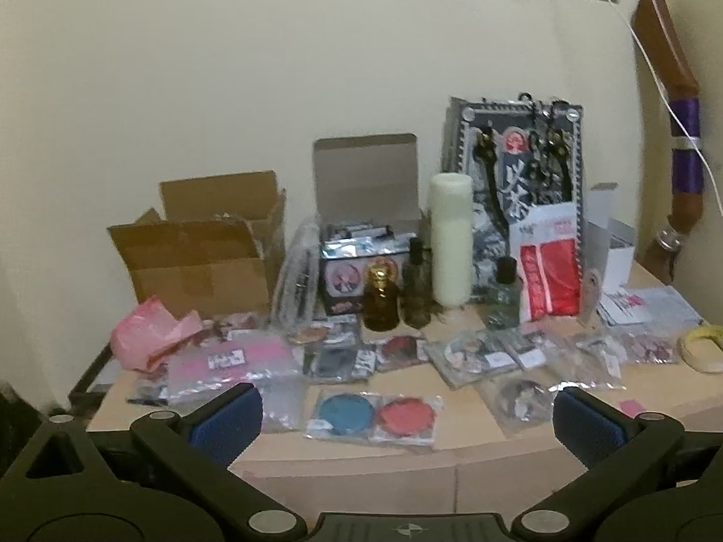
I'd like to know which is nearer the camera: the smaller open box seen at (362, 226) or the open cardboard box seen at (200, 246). the open cardboard box
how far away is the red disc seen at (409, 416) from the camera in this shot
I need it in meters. 0.44 meters
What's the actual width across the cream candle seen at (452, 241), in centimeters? 5 centimeters
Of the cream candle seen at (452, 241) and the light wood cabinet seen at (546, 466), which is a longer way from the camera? the cream candle
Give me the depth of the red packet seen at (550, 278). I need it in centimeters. 59 centimeters
